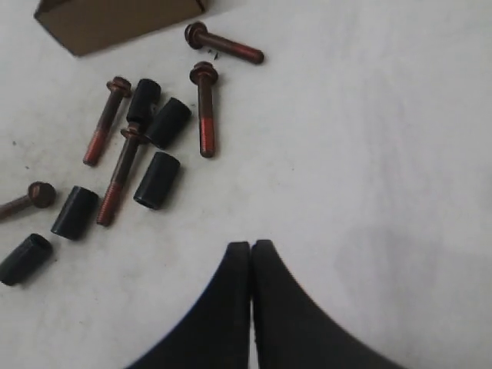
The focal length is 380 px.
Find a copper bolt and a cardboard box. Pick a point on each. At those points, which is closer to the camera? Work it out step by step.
Copper bolt: at (120, 88), depth ≈ 29.8 cm
Cardboard box: at (86, 26), depth ≈ 33.7 cm
Comparison: 29.8 < 33.7
Closer to the camera: copper bolt
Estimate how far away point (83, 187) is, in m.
0.276
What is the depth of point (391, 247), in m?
0.170
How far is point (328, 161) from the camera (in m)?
0.203
